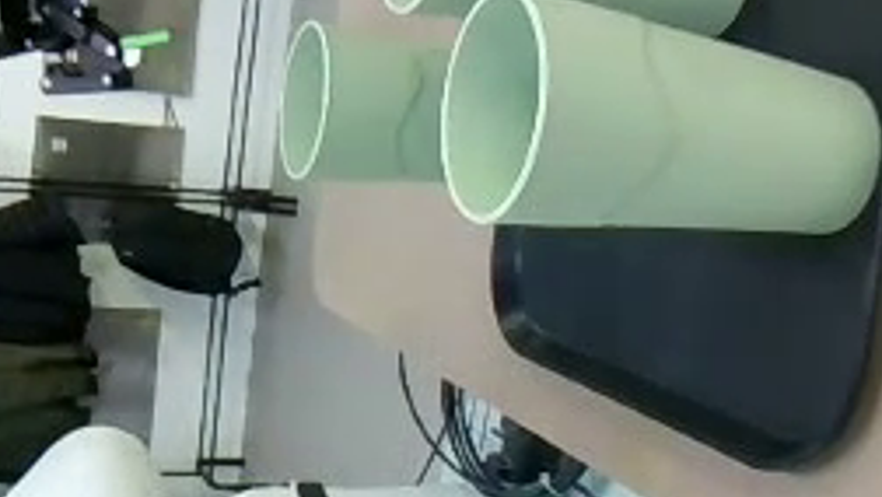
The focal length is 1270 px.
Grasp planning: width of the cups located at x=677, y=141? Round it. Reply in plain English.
8 centimeters or so.
